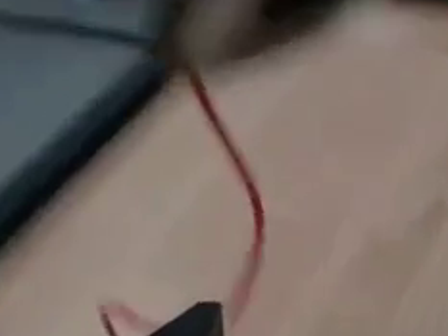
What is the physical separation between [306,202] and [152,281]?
0.09 meters

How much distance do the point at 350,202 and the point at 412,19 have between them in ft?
0.55

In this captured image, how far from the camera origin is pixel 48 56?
2.25 metres

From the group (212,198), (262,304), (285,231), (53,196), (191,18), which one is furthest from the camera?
(53,196)

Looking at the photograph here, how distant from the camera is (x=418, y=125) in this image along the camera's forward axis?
0.33 metres

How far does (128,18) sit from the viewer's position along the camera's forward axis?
229.5 cm

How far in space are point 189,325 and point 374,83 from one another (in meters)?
0.30

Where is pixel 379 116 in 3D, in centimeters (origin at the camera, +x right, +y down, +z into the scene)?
(8.8, -2.9, 34.8)

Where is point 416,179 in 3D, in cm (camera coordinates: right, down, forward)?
(9.6, 0.6, 30.3)

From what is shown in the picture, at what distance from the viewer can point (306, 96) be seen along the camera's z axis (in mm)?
379

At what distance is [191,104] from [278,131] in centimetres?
7.1

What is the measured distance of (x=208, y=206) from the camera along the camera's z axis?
33.2 centimetres

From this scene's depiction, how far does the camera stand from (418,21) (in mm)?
406

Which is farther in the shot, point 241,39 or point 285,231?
point 285,231

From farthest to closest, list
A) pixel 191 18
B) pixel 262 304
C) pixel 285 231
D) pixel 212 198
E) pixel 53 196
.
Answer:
1. pixel 53 196
2. pixel 212 198
3. pixel 285 231
4. pixel 262 304
5. pixel 191 18

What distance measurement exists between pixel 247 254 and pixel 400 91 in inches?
5.49

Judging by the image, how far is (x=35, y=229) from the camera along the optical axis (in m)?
0.36

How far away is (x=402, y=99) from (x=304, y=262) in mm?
126

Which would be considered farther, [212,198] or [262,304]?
[212,198]

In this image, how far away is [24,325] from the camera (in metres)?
0.31

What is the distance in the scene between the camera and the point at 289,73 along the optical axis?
403 mm

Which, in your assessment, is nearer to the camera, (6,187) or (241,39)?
(241,39)

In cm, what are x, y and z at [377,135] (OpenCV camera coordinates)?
(8.4, -1.8, 33.6)
